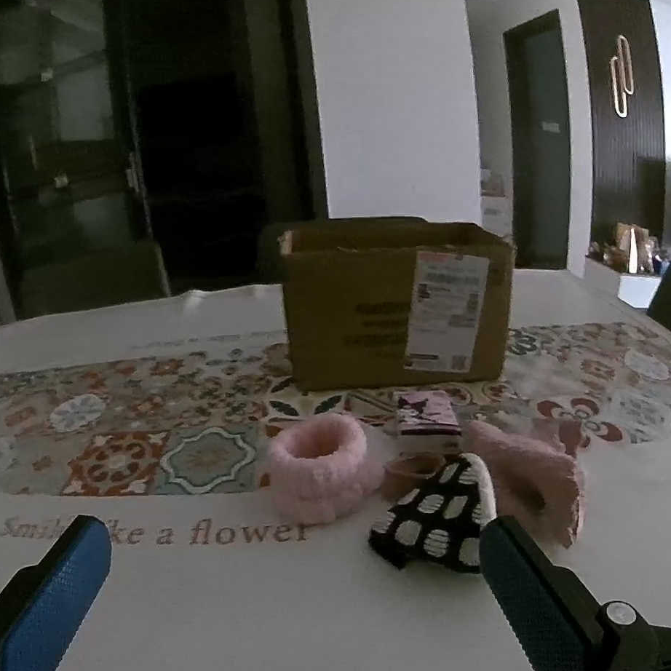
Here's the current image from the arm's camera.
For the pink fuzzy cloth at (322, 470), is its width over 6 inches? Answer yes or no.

No.

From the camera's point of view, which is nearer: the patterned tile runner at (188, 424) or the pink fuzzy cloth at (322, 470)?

pink fuzzy cloth

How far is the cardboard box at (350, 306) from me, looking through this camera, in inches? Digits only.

16.8

